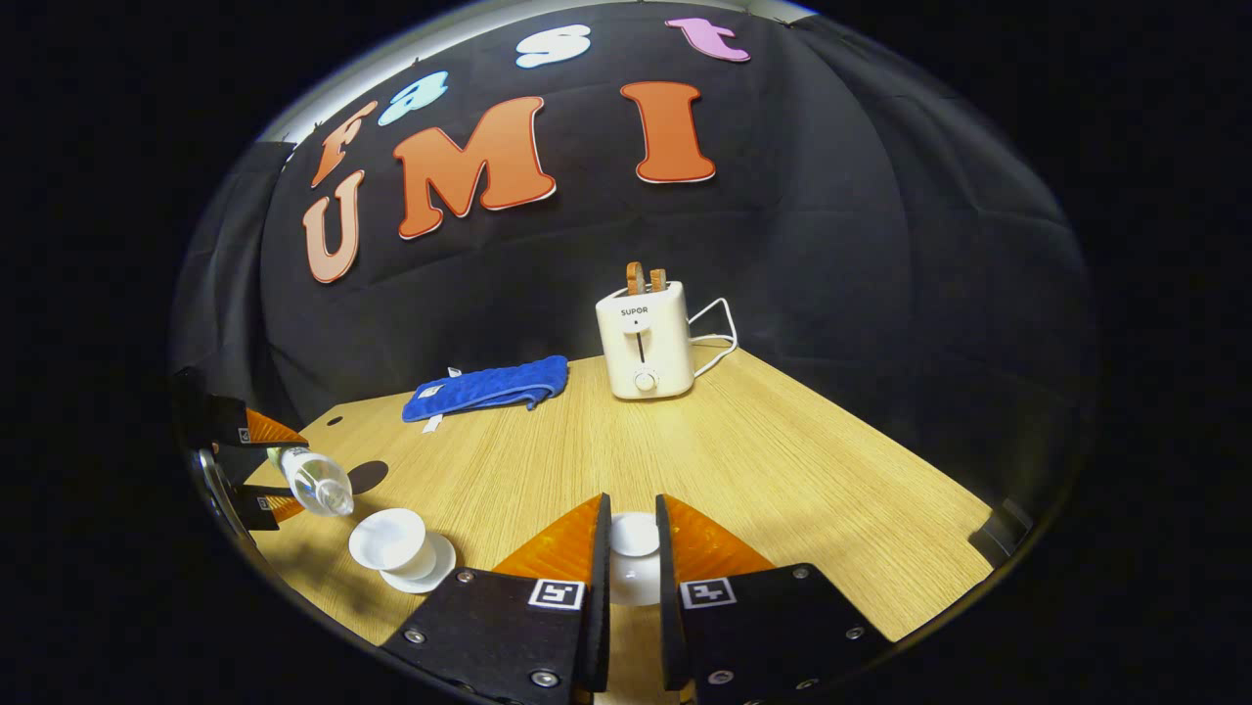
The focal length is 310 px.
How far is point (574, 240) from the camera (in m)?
0.572
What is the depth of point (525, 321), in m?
0.641
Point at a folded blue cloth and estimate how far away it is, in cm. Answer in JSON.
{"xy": [489, 387], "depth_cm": 53.9}
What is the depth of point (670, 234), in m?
0.578
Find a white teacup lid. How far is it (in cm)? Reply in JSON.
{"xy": [634, 543], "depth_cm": 11.2}
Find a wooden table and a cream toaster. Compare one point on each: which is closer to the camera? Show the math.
Wooden table: at (782, 470), depth ≈ 24.1 cm
Cream toaster: at (646, 339), depth ≈ 41.3 cm
Comparison: 24.1 < 41.3
Closer: wooden table
